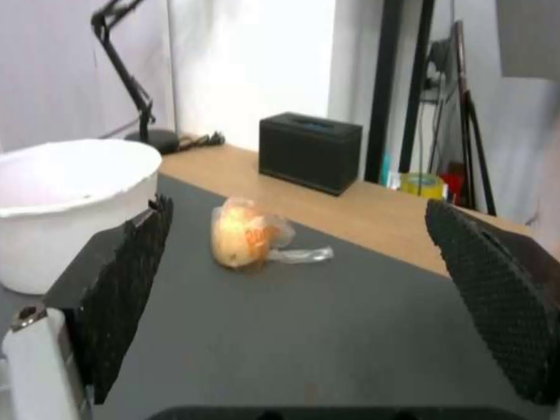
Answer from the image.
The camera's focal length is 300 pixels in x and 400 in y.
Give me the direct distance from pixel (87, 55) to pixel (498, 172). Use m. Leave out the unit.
2.66

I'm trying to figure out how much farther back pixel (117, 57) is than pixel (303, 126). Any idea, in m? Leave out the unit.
0.16

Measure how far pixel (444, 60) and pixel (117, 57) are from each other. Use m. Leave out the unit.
2.23

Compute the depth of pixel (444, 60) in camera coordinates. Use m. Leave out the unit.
2.22

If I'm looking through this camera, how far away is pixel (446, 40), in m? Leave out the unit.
2.19

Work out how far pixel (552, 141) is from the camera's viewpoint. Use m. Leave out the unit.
2.09

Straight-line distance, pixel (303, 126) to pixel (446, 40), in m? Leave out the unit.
2.08

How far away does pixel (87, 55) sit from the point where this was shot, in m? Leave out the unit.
1.01

